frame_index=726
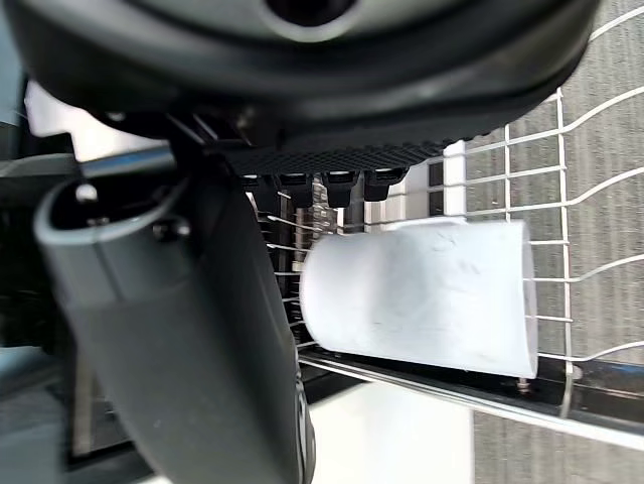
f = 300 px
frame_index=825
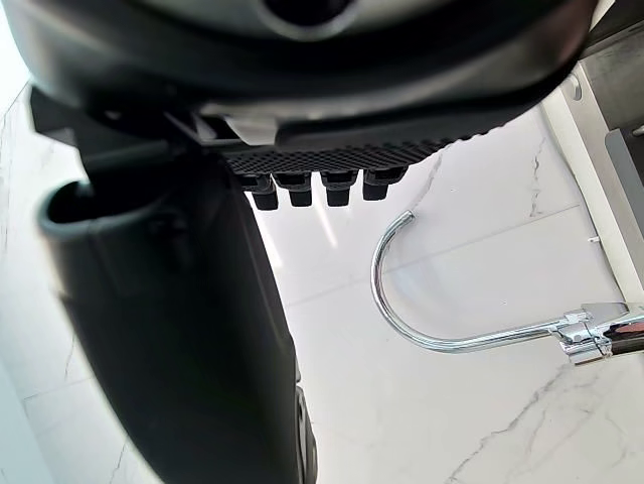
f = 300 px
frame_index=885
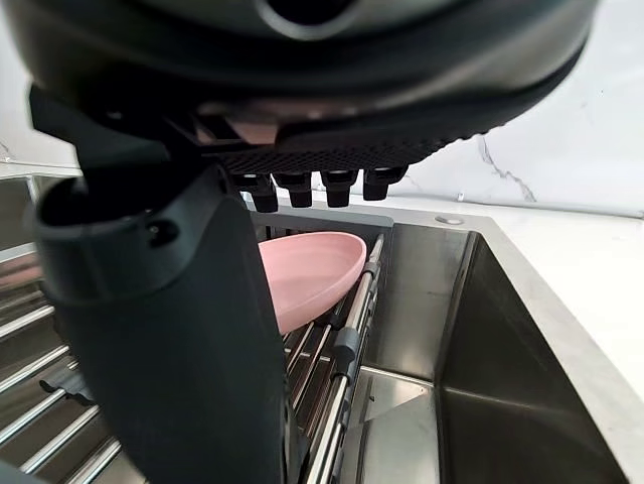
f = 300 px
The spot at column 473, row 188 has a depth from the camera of 403 millimetres.
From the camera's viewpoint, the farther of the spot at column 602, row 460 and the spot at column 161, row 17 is the spot at column 602, row 460.
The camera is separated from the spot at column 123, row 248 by 40 millimetres.
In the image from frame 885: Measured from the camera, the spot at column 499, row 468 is 125 millimetres away.
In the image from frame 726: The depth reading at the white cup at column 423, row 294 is 146 millimetres.
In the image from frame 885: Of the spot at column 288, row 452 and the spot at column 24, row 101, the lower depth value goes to the spot at column 288, row 452.
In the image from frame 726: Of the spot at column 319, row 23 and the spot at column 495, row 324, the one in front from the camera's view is the spot at column 319, row 23.
